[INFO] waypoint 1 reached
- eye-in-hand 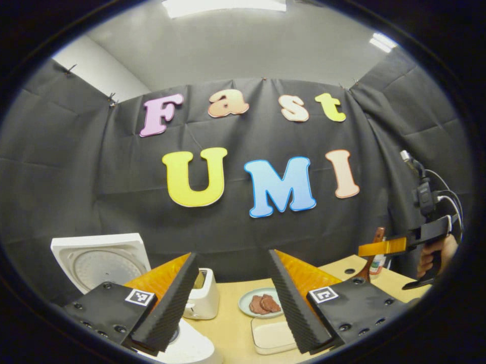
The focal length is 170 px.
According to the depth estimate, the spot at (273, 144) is 85.0 centimeters from the camera.
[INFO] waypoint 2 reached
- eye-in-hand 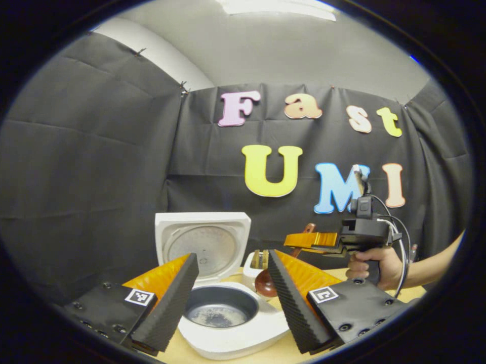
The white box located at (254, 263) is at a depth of 56.4 centimeters.
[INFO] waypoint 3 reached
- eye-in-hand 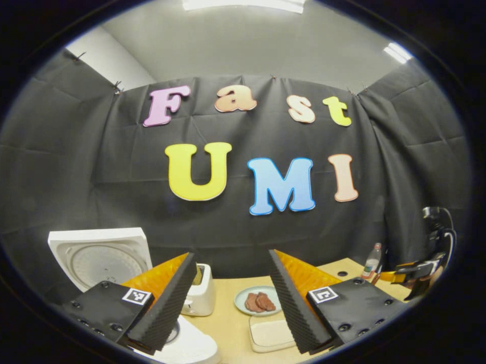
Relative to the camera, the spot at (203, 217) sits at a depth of 76.8 centimeters.
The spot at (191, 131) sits 82.0 centimeters from the camera.
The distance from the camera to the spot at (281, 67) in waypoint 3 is 169.7 centimeters.
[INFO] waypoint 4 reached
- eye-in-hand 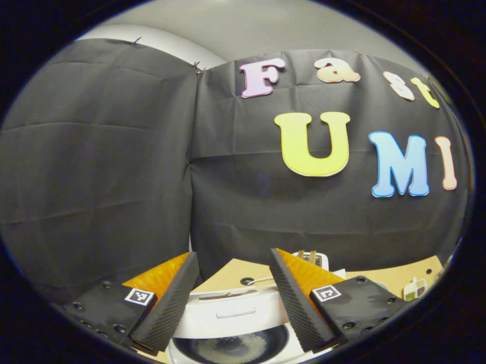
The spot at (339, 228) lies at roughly 59.1 centimeters from the camera.
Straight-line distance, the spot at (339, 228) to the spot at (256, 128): 65.4 centimeters.
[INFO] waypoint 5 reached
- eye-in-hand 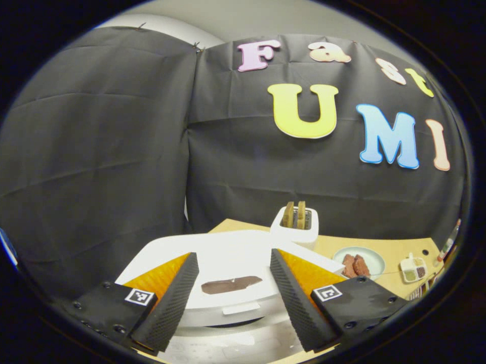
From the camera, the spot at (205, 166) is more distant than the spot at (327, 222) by 19.9 centimeters.
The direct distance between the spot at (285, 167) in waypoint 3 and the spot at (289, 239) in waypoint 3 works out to 43.5 centimeters.
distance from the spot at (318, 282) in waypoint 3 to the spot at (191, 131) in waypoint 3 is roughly 90.3 centimeters
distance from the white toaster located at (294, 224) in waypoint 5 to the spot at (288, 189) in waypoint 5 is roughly 29.9 centimeters
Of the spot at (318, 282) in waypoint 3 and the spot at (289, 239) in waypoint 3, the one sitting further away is the spot at (289, 239) in waypoint 3.
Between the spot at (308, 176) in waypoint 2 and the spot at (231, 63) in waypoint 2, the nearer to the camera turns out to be the spot at (308, 176) in waypoint 2.
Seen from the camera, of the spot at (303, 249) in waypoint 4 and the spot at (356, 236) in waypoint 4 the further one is the spot at (303, 249) in waypoint 4.
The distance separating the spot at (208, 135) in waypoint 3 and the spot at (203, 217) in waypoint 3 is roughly 48.8 centimeters.
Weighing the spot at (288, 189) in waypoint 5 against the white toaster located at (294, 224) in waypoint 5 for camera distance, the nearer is the white toaster located at (294, 224) in waypoint 5.
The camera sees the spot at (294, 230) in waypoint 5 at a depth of 40.6 centimeters.
